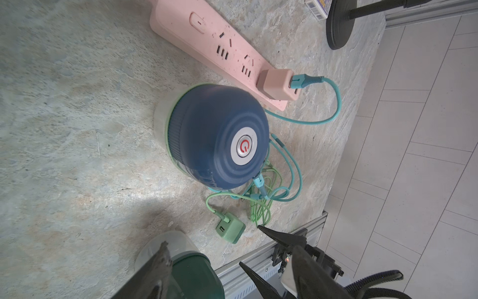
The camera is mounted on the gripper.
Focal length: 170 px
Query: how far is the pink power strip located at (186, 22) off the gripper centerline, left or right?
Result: 4.3 cm to the left
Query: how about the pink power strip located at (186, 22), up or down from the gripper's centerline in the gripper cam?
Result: up
